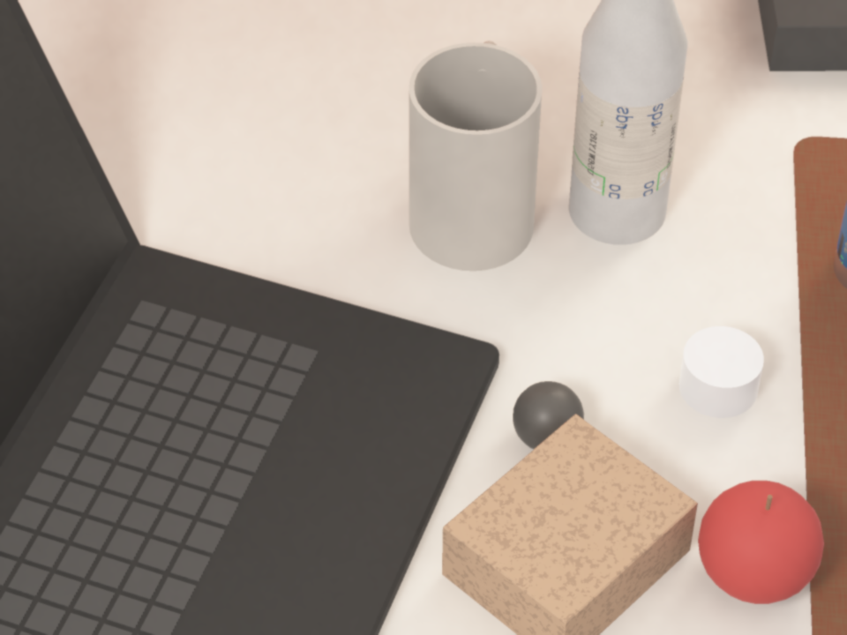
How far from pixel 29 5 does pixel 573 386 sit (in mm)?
478

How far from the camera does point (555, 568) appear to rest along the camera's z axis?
1.125 meters

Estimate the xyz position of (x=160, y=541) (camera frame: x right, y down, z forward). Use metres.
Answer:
(-0.140, 0.120, 1.174)

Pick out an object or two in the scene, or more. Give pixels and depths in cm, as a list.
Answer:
- mug (473, 169): 125.4 cm
- ball (543, 411): 120.2 cm

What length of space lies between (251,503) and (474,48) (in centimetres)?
29.9

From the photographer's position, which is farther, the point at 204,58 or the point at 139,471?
the point at 204,58

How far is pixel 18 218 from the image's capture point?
3.968ft

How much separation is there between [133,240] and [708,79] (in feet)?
1.284

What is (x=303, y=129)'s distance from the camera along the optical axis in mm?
1398

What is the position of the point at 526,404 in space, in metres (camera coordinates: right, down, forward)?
(0.056, 0.048, 1.208)

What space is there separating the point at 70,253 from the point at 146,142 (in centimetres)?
15.6

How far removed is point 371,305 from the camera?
4.268ft

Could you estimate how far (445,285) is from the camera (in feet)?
4.304

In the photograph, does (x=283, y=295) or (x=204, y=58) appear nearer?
(x=283, y=295)

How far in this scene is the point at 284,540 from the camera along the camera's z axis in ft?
3.860

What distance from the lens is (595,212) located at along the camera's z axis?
131.9cm

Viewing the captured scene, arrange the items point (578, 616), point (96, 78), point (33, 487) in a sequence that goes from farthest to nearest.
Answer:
point (96, 78) > point (33, 487) > point (578, 616)

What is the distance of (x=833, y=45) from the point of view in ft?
4.647
